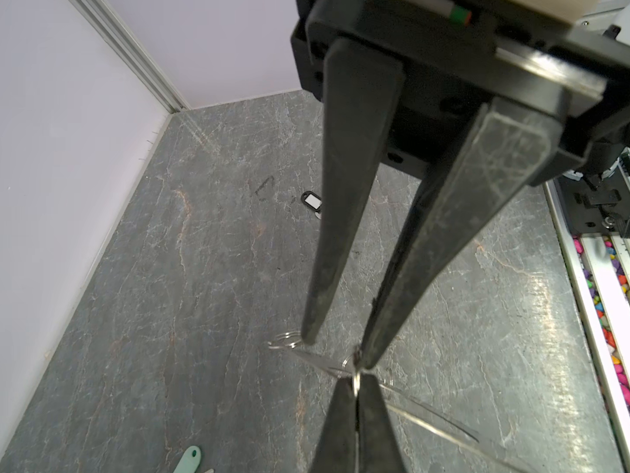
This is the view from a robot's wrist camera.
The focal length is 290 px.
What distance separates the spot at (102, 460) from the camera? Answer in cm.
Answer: 39.6 centimeters
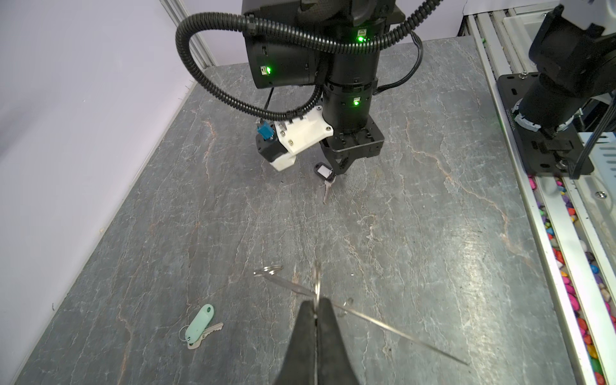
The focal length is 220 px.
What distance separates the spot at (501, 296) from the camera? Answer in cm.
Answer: 25.0 centimeters
